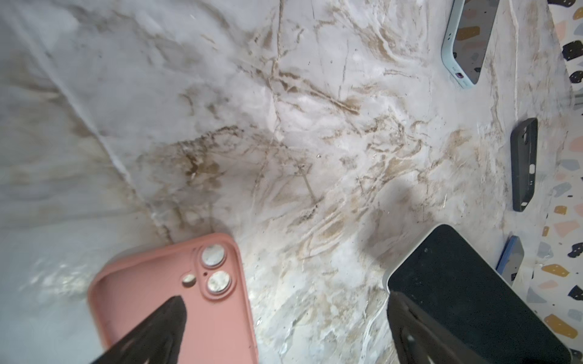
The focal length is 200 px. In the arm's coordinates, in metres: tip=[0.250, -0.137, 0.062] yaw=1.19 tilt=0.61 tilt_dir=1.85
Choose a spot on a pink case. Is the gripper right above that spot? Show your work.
Pink case: pixel (136, 282)
Where the gripper would land: (246, 261)
Offset right in the image ≈ -0.063 m
Offset up in the image ≈ 0.001 m
Image right, in the arm's axes = (cos(yaw), sin(yaw)) = (cos(1.19), sin(1.19)) = (0.372, 0.928)
Image up, in the arm's axes = (-sin(yaw), cos(yaw)) = (-0.928, 0.372)
Move = offset right × image right + offset up × image up = -0.063 × (0.372, 0.928) + 0.001 × (-0.928, 0.372) = (-0.024, -0.058) m
Goal = tip + move = (0.250, -0.137) + (-0.024, -0.058) = (0.226, -0.195) m
Length of the move = √((-0.024)² + (-0.058)²) = 0.063 m
Lined up (within 0.02 m)? 0.063 ≥ 0.02, so no
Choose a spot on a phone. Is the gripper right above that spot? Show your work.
Phone: pixel (472, 17)
Where the gripper would land: (246, 261)
Offset right in the image ≈ 0.257 m
Offset up in the image ≈ 0.216 m
Image right, in the arm's axes = (cos(yaw), sin(yaw)) = (cos(1.19), sin(1.19)) = (0.372, 0.928)
Image up, in the arm's axes = (-sin(yaw), cos(yaw)) = (-0.928, 0.372)
Move = offset right × image right + offset up × image up = 0.257 × (0.372, 0.928) + 0.216 × (-0.928, 0.372) = (-0.105, 0.319) m
Goal = tip + move = (0.250, -0.137) + (-0.105, 0.319) = (0.145, 0.182) m
Length of the move = √((-0.105)² + 0.319²) = 0.336 m
Lined up (within 0.02 m)? 0.336 ≥ 0.02, so no
